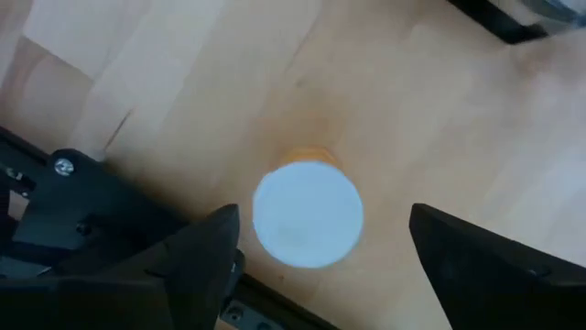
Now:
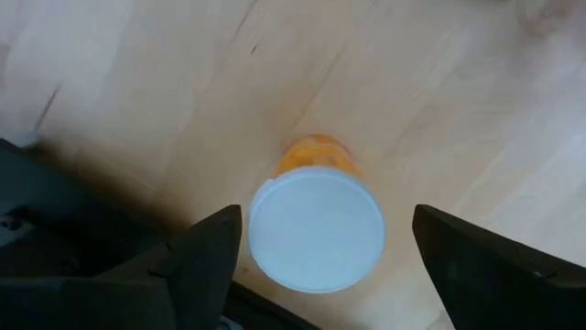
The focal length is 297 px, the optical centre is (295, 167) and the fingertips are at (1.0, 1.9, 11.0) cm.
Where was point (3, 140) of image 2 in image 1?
[85, 156]
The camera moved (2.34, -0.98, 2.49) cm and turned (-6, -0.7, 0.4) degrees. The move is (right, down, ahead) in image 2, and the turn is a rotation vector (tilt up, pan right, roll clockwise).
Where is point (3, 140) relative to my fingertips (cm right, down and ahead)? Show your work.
Match in image 1: (85, 156)
Lens distortion: small
With the camera's turn undone = (85, 156) rotated by (6, 0.7, -0.4) degrees = (88, 126)
Parallax in x = 88 − 3 = 85 px
Pixels from centre = 88 − 295 = -207 px
Depth = (focal length × move right − pixels from centre × move ahead) ÷ parallax = (297 × 2.34 − (-207) × 2.49) ÷ 85 = (694.98 − (-515.43)) ÷ 85 = 1210.41 ÷ 85 = 14.2 cm
Right of the camera ≈ -14.2 cm
Down from the camera ≈ -1.3 cm
Offset = (right, down, depth) − fingertips = (-14.2, -1.3, 14.2) − (1.0, 1.9, 11.0) = (-15.2, -3.2, 3.2) cm
Would closing now pinch that exact spot? no
